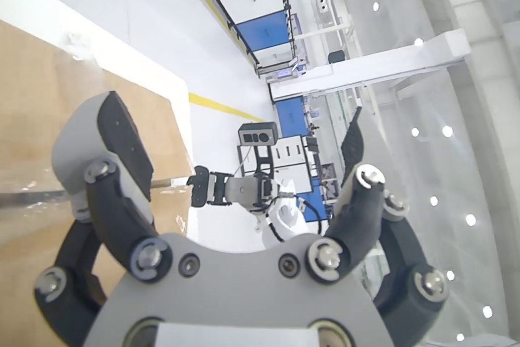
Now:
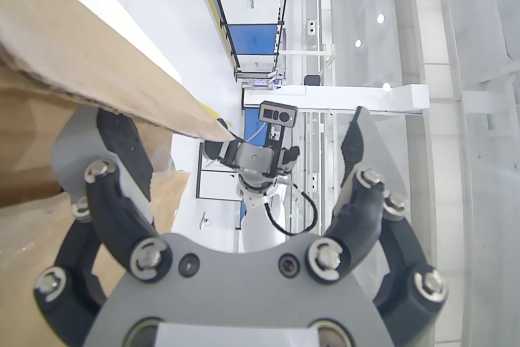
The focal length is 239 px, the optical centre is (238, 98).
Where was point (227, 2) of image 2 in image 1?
[229, 3]
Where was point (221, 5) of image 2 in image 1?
[224, 7]
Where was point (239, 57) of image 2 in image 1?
[256, 53]
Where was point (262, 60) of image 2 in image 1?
[279, 50]
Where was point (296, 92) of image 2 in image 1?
[322, 74]
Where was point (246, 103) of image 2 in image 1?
[275, 97]
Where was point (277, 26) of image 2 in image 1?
[285, 12]
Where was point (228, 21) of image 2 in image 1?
[235, 21]
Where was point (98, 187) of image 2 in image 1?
on the gripper
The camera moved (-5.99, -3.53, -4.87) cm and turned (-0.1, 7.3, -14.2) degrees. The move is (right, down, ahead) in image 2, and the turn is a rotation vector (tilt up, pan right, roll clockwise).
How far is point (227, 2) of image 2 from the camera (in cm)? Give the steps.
Same point in image 1: (229, 3)
Lens distortion: small
With the camera's turn undone = (229, 3) rotated by (0.1, -7.3, 14.2) degrees = (222, -1)
Parallax in x = 222 - 227 = -5 px, too small to triangulate
Depth ≈ 366.6 cm
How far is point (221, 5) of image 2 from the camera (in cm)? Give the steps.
Same point in image 1: (224, 7)
Lens distortion: small
With the camera's turn undone = (224, 7) rotated by (0.1, -7.3, 14.2) degrees = (217, 1)
Parallax in x = 217 - 221 = -4 px, too small to triangulate
Depth ≈ 374.5 cm
